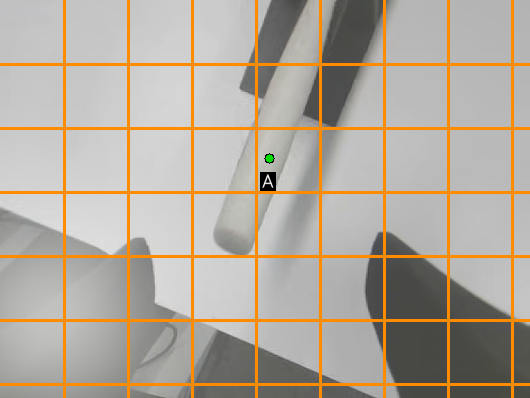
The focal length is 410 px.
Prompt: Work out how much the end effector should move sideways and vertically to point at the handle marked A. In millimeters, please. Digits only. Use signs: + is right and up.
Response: [4, 11]

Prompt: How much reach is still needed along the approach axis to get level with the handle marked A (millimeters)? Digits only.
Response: 62

